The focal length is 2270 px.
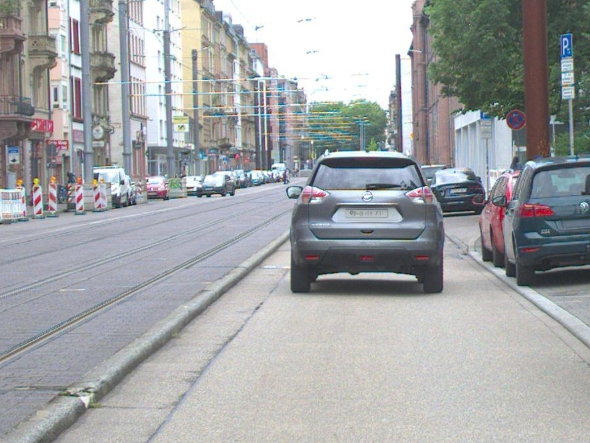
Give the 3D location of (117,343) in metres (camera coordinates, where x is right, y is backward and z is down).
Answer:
(-1.42, -18.30, 0.97)

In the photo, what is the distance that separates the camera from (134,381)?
15639 millimetres

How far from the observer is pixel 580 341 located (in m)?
19.7

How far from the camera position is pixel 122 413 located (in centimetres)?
1408

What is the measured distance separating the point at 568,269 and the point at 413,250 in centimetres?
366

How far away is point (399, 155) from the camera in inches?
1053

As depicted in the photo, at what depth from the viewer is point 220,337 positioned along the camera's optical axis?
66.8 feet

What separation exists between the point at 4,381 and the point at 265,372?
2415 mm

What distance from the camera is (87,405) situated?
45.1 feet

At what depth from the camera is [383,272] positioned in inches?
1029

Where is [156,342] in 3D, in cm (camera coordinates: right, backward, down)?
(-111, -1835, 96)

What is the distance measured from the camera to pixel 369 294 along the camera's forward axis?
27.0m

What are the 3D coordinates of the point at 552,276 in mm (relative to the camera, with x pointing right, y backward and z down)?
(3225, -28373, 682)

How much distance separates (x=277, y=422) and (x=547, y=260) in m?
14.9

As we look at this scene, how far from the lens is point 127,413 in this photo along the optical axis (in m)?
14.1

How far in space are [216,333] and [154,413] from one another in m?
6.48
